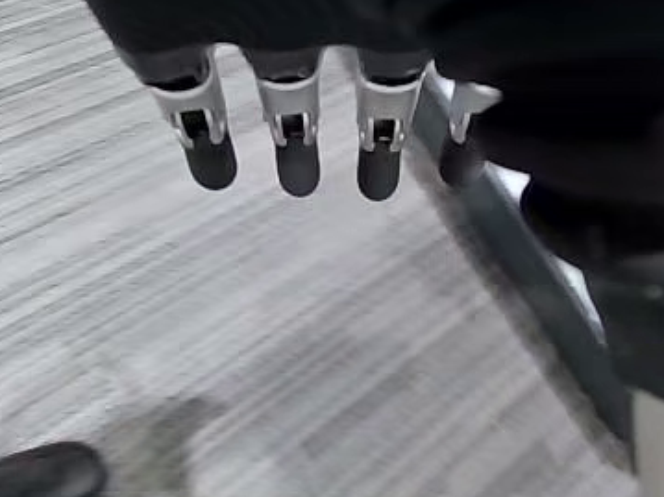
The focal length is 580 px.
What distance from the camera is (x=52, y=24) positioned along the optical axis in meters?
0.65

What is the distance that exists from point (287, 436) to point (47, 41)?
496mm

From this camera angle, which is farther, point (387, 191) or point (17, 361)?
point (17, 361)

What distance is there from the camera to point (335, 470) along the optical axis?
1.993 feet

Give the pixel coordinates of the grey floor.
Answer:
[43, 244]

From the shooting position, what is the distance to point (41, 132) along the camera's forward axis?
0.62 m

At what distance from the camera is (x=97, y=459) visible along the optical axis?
1.779 feet

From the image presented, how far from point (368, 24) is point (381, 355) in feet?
1.96

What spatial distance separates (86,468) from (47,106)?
0.37 metres

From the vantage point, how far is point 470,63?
61mm

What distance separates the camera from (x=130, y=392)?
1.897ft

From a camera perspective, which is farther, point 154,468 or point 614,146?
point 154,468

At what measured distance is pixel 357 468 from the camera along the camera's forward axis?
0.61 metres

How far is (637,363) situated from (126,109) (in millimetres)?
659

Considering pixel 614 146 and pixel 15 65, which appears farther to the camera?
pixel 15 65

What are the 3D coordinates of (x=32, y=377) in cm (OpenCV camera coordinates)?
(-28.2, 12.3, 56.2)

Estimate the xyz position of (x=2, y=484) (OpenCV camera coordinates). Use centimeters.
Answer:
(-27.7, 20.1, 50.2)

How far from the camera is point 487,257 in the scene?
28.21 inches
